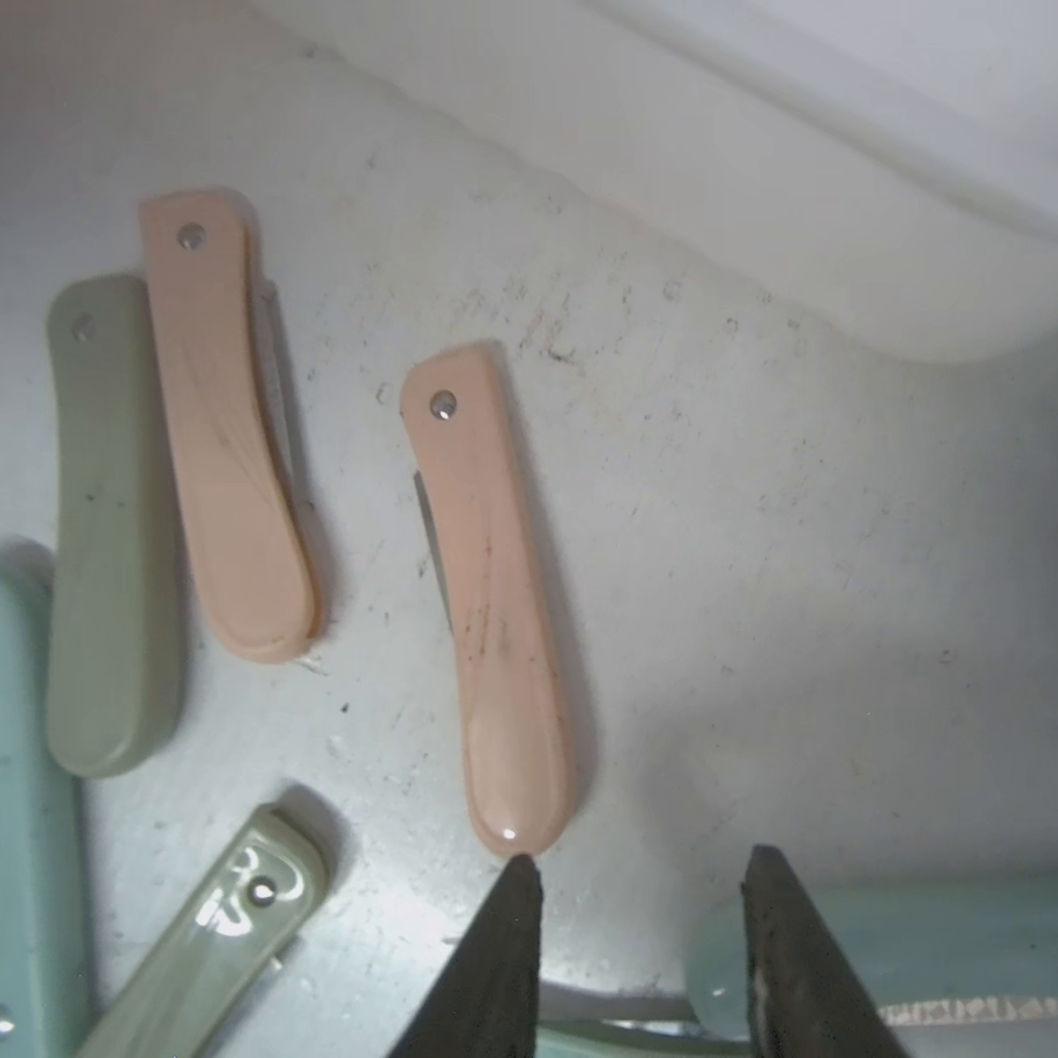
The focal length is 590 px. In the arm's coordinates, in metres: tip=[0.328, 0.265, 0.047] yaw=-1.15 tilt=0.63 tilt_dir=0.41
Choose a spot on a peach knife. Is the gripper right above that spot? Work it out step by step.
Peach knife: pixel (495, 605)
Where the gripper would land: (603, 822)
Offset right in the picture: about -0.023 m
Offset up in the picture: about 0.043 m
Picture right, in the arm's axes = (cos(yaw), sin(yaw)) = (cos(-1.15), sin(-1.15)) = (0.408, -0.913)
Picture up, in the arm's axes = (-sin(yaw), cos(yaw)) = (0.913, 0.408)
Move = offset right * picture right + offset up * picture up = -0.023 * (0.408, -0.913) + 0.043 * (0.913, 0.408) = (0.030, 0.039) m
New position = tip + move = (0.328, 0.265) + (0.030, 0.039) = (0.358, 0.304) m
Distance to move = sqrt(0.030^2 + 0.039^2) = 0.049 m
Lined up (within 0.02 m)? 0.049 >= 0.02, so no
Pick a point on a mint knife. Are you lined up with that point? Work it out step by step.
Mint knife: pixel (934, 944)
Where the gripper would land: (603, 822)
Offset right in the picture: about 0.067 m
Offset up in the picture: about -0.020 m
Picture right, in the arm's axes = (cos(yaw), sin(yaw)) = (cos(-1.15), sin(-1.15)) = (0.408, -0.913)
Picture up, in the arm's axes = (-sin(yaw), cos(yaw)) = (0.913, 0.408)
Move = offset right * picture right + offset up * picture up = 0.067 * (0.408, -0.913) + (-0.020) * (0.913, 0.408) = (0.009, -0.069) m
New position = tip + move = (0.328, 0.265) + (0.009, -0.069) = (0.337, 0.196) m
Distance to move = sqrt(0.009^2 + (-0.069)^2) = 0.070 m
Lined up (within 0.02 m)? 0.070 >= 0.02, so no
